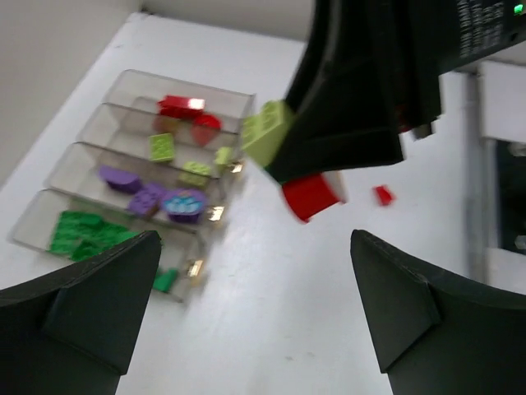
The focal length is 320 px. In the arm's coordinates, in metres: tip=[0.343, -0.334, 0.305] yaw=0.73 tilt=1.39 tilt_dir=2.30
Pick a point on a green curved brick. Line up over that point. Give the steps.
Green curved brick: pixel (265, 129)
Going straight down, the gripper lands at: (264, 326)
Gap right in the picture ≈ 0.006 m
Gap up in the picture ≈ 0.080 m
Picture right, in the arm's axes = (cos(yaw), sin(yaw)) = (cos(0.73), sin(0.73)) = (0.745, 0.667)
Picture up, in the arm's axes = (-sin(yaw), cos(yaw)) = (-0.667, 0.745)
Move = gap right × picture right + gap up × picture up = 0.006 × (0.745, 0.667) + 0.080 × (-0.667, 0.745) = (-0.049, 0.064) m
New position = tip + move = (0.343, -0.334) + (-0.049, 0.064) = (0.294, -0.270) m
Distance to move = √((-0.049)² + 0.064²) = 0.081 m
Lined up to begin with (within 0.02 m)? 0.081 ≥ 0.02, so no
